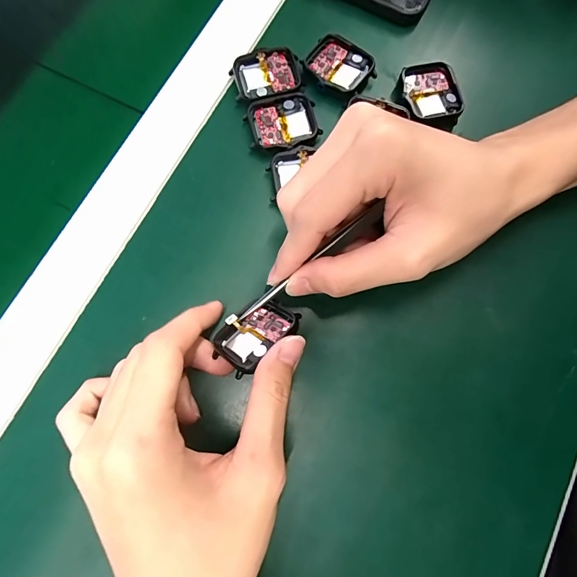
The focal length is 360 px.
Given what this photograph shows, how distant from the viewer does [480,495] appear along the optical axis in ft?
0.677

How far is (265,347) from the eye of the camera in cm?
19.4

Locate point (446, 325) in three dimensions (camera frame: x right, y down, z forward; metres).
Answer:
(0.099, 0.023, 0.226)

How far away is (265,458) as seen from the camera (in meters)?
0.161

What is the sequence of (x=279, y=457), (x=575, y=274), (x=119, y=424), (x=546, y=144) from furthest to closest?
(x=575, y=274), (x=546, y=144), (x=279, y=457), (x=119, y=424)

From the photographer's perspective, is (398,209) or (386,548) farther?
(386,548)

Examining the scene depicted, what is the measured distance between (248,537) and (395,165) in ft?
0.559

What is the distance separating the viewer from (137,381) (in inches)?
6.00

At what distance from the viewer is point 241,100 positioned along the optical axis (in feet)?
0.809

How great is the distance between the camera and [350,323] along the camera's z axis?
0.771 feet

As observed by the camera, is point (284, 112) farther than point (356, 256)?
Yes

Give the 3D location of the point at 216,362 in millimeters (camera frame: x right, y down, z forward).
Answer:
(-40, 41, 203)

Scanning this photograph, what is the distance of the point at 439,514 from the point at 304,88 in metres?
0.282

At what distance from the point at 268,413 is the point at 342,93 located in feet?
0.690

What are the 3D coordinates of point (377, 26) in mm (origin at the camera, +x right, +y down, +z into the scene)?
(68, -200, 275)

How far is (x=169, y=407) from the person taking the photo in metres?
0.154

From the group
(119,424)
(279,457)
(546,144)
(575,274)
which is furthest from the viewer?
(575,274)

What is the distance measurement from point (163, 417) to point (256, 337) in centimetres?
6.8

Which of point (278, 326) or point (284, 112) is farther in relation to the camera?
point (284, 112)

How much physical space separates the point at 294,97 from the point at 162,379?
19.9cm

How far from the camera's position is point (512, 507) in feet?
0.670

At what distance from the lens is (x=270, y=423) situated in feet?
0.552

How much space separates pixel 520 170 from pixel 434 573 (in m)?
0.220
